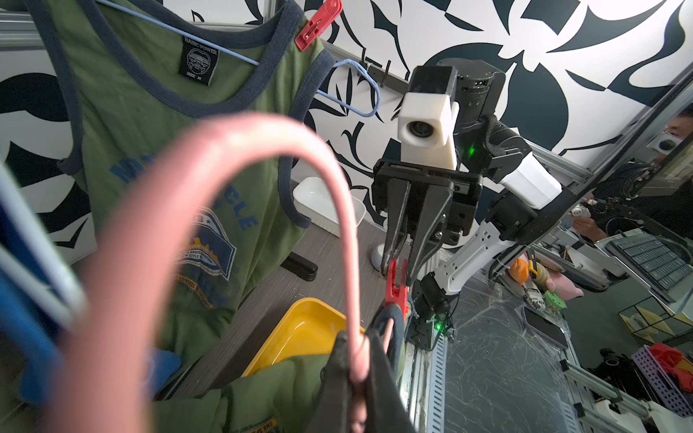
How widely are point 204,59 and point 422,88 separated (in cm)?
25.5

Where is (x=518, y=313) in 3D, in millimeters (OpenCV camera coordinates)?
(571, 341, 837)

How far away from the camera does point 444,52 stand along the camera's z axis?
2.121ft

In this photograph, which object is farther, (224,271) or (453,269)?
(453,269)

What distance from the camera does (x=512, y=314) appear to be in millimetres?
824

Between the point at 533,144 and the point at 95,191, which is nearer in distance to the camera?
the point at 95,191

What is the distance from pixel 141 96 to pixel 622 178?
0.982 metres

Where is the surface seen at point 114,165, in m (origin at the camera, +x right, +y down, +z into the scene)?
(-0.324, -0.055, 0.328)

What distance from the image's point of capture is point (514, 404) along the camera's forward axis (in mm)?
606

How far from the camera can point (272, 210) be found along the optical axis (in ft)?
1.197

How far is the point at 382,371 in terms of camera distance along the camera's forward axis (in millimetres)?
69

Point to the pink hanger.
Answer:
(262, 128)

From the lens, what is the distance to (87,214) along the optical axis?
1.662 feet

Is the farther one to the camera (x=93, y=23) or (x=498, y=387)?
(x=498, y=387)

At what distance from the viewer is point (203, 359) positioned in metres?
0.465

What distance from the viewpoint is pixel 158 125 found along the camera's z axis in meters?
0.298

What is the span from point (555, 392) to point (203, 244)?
3.110ft

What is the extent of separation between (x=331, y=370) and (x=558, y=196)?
50.0cm
